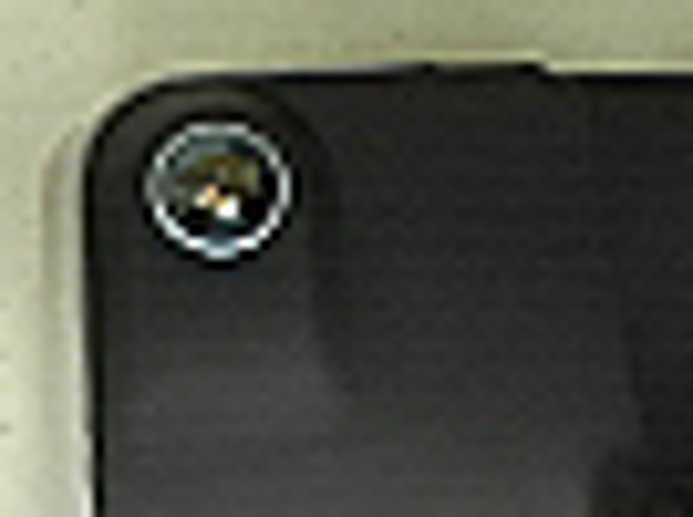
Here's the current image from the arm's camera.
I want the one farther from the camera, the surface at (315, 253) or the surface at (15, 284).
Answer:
It would be the surface at (15, 284).
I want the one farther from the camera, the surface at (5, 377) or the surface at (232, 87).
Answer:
It would be the surface at (5, 377).
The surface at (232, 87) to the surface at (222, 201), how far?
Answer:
Roughly 5.2 cm in a straight line.
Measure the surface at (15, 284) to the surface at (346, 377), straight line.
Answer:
About 34.3 cm, straight-line.
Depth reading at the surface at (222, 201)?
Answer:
The camera is 39.4 cm from the surface at (222, 201).
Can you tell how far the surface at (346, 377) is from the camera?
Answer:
About 40.1 cm.
